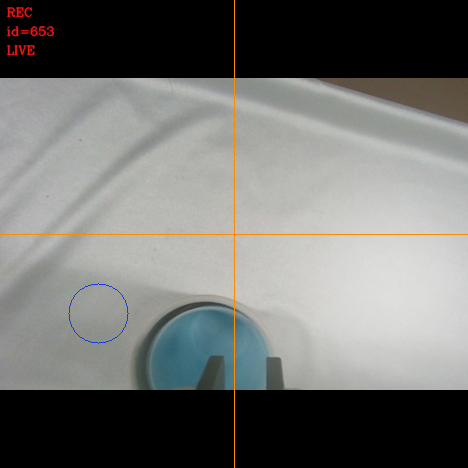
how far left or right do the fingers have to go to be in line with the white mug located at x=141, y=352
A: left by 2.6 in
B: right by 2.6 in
A

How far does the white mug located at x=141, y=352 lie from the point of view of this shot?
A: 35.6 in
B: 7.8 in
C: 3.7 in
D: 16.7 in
B

